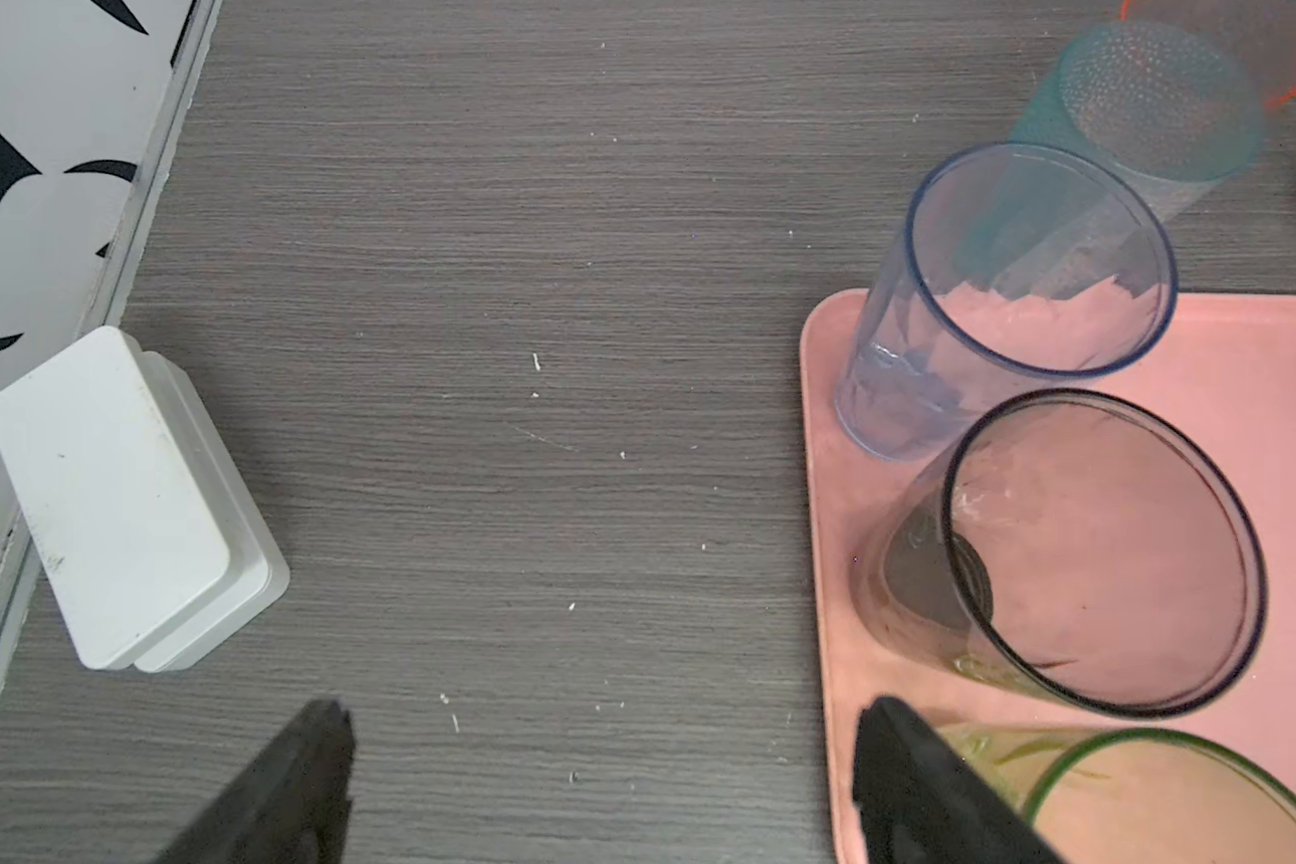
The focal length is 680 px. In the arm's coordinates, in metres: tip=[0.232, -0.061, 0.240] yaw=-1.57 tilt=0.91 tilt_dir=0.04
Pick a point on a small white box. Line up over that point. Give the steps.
Small white box: pixel (161, 556)
Spot straight below the gripper: (613, 714)
Offset right in the picture: about -0.189 m
Offset up in the picture: about 0.058 m
Picture right, in the arm's axes = (cos(yaw), sin(yaw)) = (cos(-1.57), sin(-1.57)) = (0.001, -1.000)
Picture up, in the arm's axes = (-sin(yaw), cos(yaw)) = (1.000, 0.001)
Move = offset right * picture right + offset up * picture up = -0.189 * (0.001, -1.000) + 0.058 * (1.000, 0.001) = (0.058, 0.189) m
Target = tip + move = (0.232, -0.061) + (0.058, 0.189) = (0.290, 0.128) m
Length of the move = sqrt(0.058^2 + 0.189^2) = 0.198 m
Lined up before moving (within 0.02 m)? 0.198 >= 0.02, so no
